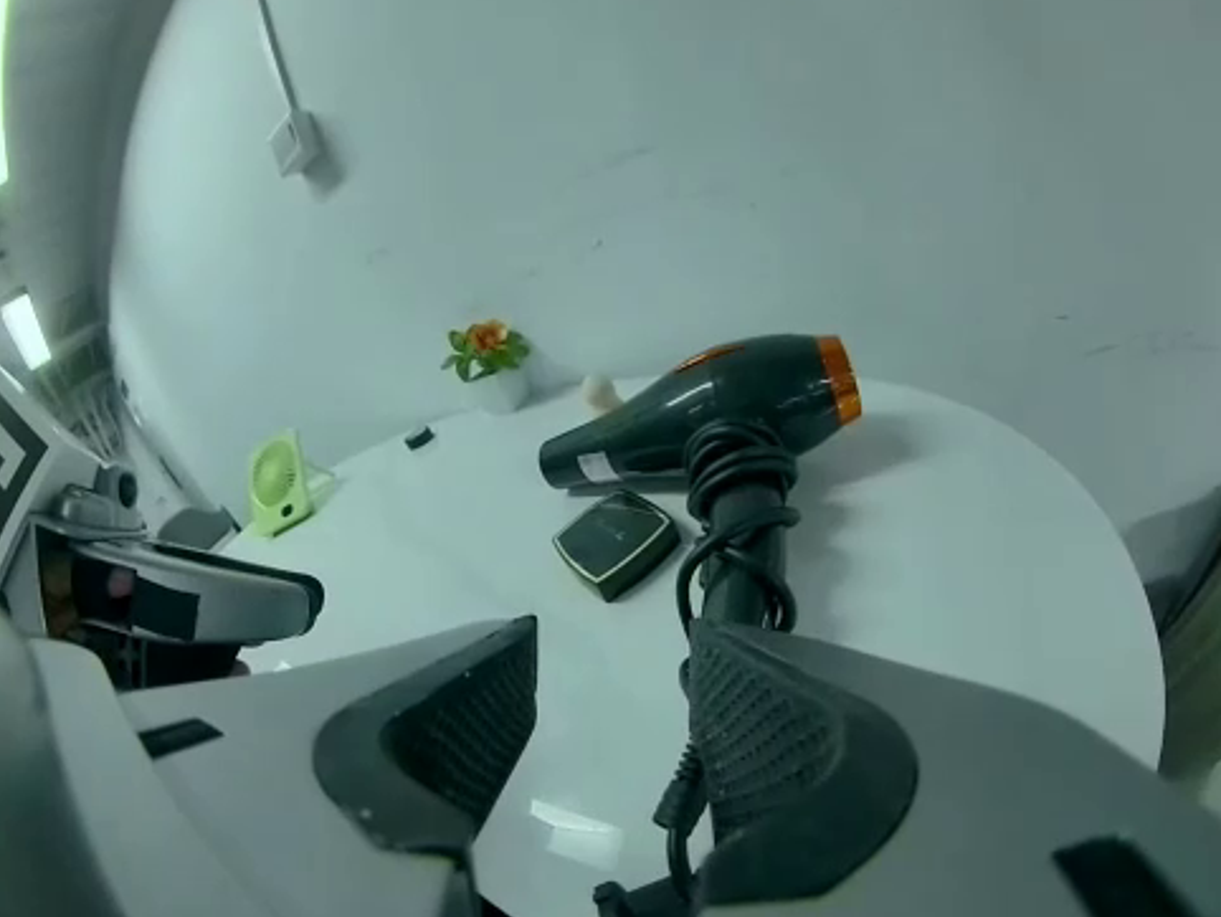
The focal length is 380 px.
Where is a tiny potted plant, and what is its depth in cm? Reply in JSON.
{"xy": [485, 353], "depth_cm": 51.4}
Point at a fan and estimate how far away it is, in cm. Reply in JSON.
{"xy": [277, 480], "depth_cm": 54.2}
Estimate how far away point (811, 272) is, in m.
0.395
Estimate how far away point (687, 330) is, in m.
0.482
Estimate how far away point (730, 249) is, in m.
0.411
